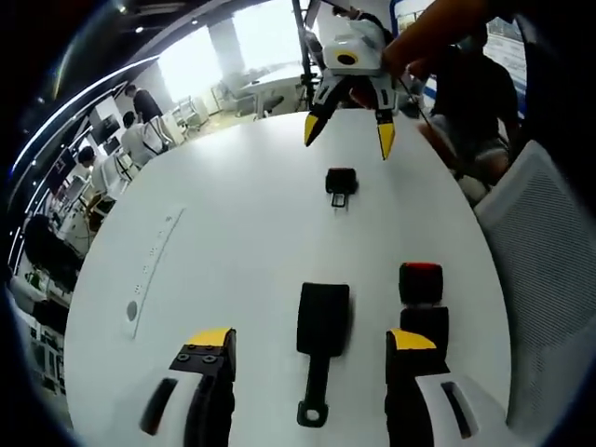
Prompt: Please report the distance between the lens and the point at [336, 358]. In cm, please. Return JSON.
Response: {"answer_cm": 17.2}

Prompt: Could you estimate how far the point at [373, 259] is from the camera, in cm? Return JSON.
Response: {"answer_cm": 23.2}

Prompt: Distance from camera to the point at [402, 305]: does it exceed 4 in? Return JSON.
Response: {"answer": true}

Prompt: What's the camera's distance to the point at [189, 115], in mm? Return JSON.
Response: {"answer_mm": 3346}

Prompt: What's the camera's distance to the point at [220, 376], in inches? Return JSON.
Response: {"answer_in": 2.4}

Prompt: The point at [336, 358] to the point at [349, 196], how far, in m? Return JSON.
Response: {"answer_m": 0.229}

